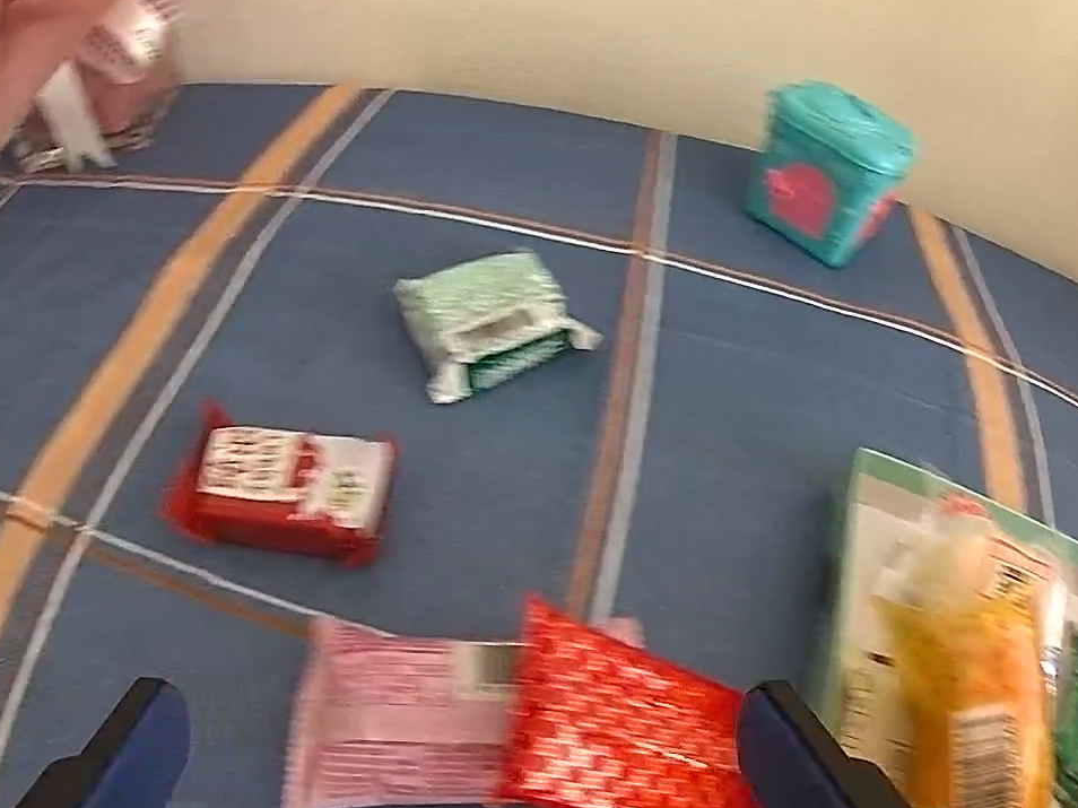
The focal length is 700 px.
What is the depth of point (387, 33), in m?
0.436
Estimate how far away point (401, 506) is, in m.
0.262
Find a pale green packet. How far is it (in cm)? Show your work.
Position in the image: (489, 320)
Edge pixels: (418, 344), (564, 296)
Span in pixels = √((564 - 418)² + (344 - 296)²) = 154 px
Physical span ≈ 6.5 cm
Distance = focal length × physical span / span in pixels = 700 × 6.5 / 154 = 29.5 cm
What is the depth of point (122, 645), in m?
0.228
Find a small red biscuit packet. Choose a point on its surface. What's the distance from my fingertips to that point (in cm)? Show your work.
Where the fingertips would meet: pixel (457, 674), depth ≈ 13.1 cm
Small red biscuit packet: pixel (263, 488), depth ≈ 23.8 cm
Forward = object depth - fingertip depth = 23.8 - 13.1 = 10.7 cm
Right of the fingertips ≈ -6.8 cm
Down from the fingertips ≈ -3.6 cm
Straight-line distance = √(forward² + right² + down²) = √(10.7² + (-6.8)² + (-3.6)²) = 13.2 cm
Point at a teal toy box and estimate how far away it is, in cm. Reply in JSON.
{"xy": [834, 157], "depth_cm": 30.1}
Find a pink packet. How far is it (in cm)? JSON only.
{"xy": [394, 718], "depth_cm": 19.0}
